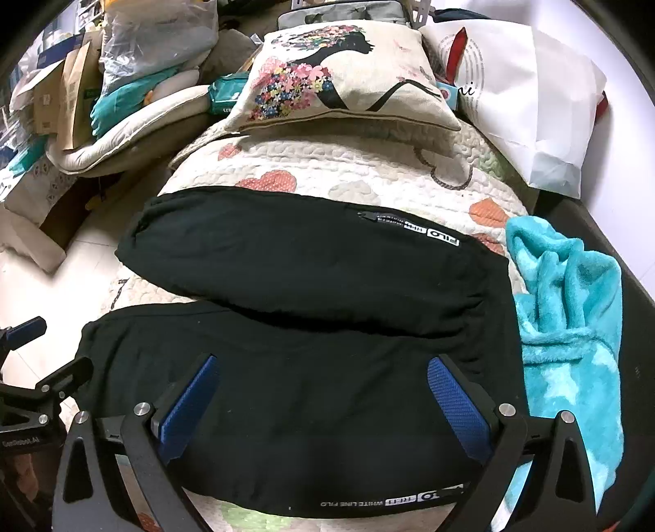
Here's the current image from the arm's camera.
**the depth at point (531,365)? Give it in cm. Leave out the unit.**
19.2

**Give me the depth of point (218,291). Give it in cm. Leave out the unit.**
23.5

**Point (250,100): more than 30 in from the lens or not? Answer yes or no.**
No

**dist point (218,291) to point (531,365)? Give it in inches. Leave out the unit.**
13.5

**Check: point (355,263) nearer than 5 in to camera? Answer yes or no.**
No

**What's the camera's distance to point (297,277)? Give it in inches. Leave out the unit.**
9.9

